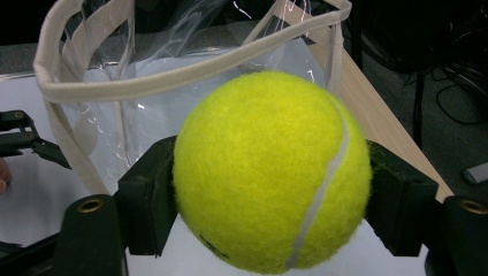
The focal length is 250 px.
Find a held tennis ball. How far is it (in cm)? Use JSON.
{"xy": [271, 173], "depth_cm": 4.9}
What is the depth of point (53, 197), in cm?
28.7
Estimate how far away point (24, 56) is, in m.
1.201
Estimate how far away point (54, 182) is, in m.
0.296
